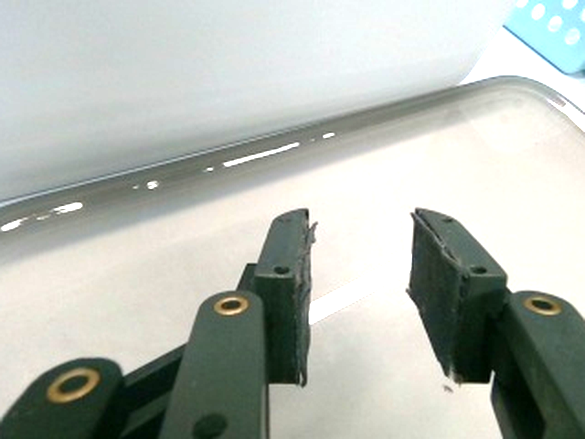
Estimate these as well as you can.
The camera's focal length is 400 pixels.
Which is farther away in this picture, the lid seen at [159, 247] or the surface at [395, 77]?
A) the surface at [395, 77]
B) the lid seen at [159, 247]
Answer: A) the surface at [395, 77]
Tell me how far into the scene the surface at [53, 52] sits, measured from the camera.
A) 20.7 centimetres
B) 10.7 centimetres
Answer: B) 10.7 centimetres
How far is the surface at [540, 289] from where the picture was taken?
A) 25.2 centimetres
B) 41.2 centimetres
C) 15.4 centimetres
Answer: C) 15.4 centimetres
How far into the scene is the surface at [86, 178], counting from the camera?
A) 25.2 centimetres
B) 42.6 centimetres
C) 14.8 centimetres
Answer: C) 14.8 centimetres
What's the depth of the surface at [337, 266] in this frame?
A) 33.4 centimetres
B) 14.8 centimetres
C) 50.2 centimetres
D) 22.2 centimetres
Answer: B) 14.8 centimetres
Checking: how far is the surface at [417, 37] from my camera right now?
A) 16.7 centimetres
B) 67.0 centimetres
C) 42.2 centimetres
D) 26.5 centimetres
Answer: A) 16.7 centimetres
